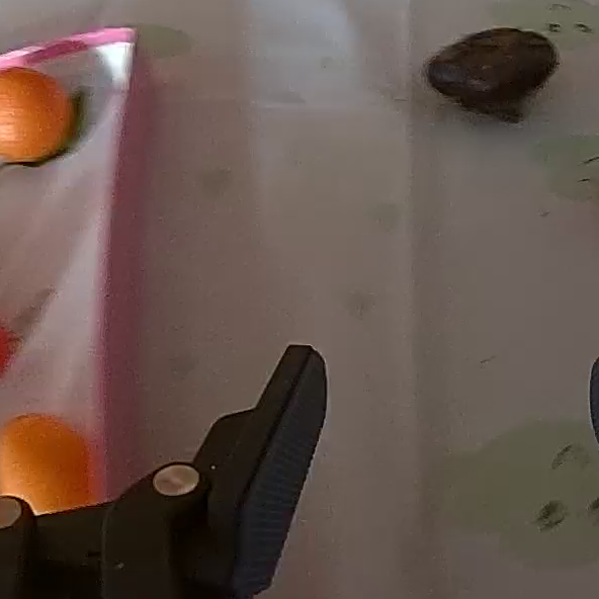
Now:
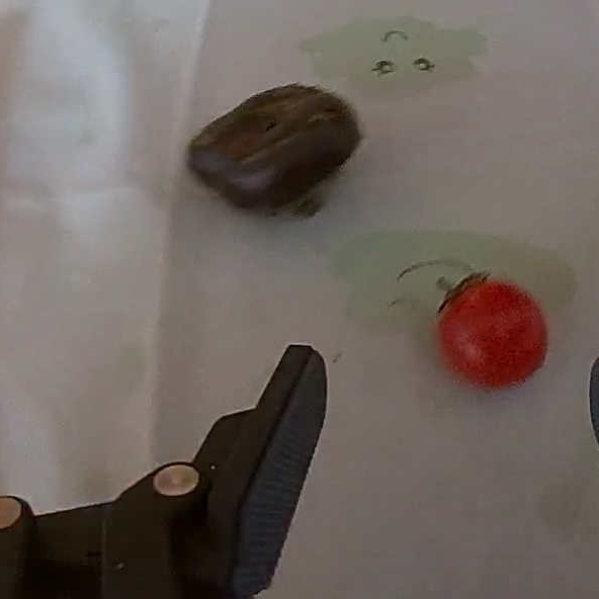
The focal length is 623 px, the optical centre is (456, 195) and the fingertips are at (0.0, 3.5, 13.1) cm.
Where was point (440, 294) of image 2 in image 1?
out of view
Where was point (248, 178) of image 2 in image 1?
[481, 83]
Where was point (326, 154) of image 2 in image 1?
[537, 71]
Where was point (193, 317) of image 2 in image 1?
[436, 184]
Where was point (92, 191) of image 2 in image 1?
[341, 99]
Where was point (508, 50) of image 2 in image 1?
out of view
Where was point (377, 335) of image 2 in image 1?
[573, 200]
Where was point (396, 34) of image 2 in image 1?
[559, 6]
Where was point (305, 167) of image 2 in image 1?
[521, 79]
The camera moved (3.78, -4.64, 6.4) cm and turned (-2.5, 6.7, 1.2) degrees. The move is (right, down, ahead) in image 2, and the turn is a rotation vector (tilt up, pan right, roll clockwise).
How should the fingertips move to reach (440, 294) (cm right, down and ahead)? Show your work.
In image 1: out of view, so can't triangulate
Depth by eye: about 17.4 cm
Right of the camera = (x - centre x) * depth / focal length = (440 - 456) * 17.4 / 623 = -0.4 cm
Down from the camera = (y - centre y) * depth / focal length = (294 - 195) * 17.4 / 623 = 2.8 cm
Offset = (right, down, depth) - fingertips = (-0.4, 2.8, 17.4) - (0.0, 3.5, 13.1) = (-0.4, -0.7, 4.3) cm
Would the fingertips close on that exact spot? no
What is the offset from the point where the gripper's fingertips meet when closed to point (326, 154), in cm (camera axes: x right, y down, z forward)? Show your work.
In image 1: (537, 71)
Lens distortion: small
With the camera's turn undone = (537, 71) rotated by (2.5, -6.7, -1.2) degrees = (461, 43)
Disparity in x = 461 - 326 = 135 px
Pixels from centre = 461 - 456 = 5 px
Depth = (focal length * move right - pixels from centre * move ahead) / disparity = (623 * 3.78 - 5 * 6.4) / 135 = (2354.94 - 32) / 135 = 2322.94 / 135 = 17.2 cm
Right of the camera = (x - centre x) * depth / focal length = (326 - 456) * 17.2 / 623 = -3.6 cm
Down from the camera = (y - centre y) * depth / focal length = (154 - 195) * 17.2 / 623 = -1.1 cm
Offset = (right, down, depth) - fingertips = (-3.6, -1.1, 17.2) - (0.0, 3.5, 13.1) = (-3.6, -4.6, 4.1) cm
Would the fingertips close on that exact spot? no
